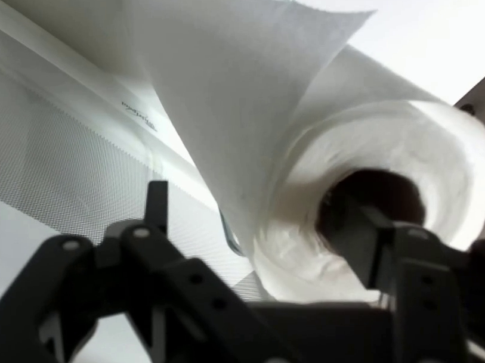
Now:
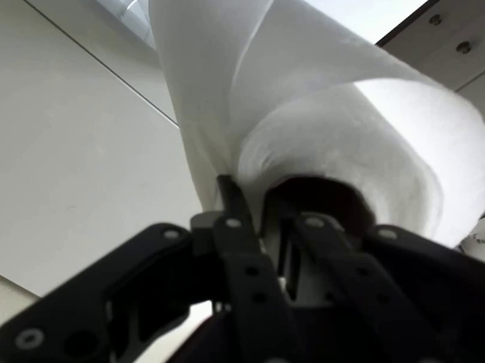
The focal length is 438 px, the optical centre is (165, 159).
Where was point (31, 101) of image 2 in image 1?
out of view
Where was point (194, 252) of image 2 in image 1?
on the gripper
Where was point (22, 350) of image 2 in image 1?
on the gripper
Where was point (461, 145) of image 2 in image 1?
moved
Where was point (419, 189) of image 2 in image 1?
moved
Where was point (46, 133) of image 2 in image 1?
out of view
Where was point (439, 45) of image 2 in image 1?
hidden
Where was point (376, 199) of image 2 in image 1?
moved
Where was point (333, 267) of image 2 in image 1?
on the gripper
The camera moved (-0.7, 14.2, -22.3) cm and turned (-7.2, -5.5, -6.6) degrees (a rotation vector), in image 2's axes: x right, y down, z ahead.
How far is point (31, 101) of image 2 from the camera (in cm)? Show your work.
In image 1: out of view, so can't triangulate
Estimated depth ≈ 43.2 cm
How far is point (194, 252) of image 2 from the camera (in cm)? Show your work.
In image 1: it moves with the camera, so can't triangulate
Estimated depth ≈ 12.2 cm
